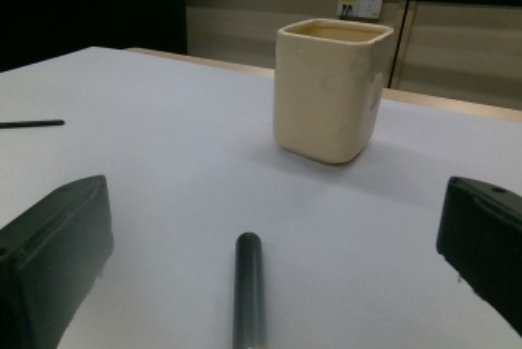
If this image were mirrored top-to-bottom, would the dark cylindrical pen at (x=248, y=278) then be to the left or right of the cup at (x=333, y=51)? Left
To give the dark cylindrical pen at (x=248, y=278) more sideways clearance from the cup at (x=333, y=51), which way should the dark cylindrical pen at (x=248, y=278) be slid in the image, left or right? Left
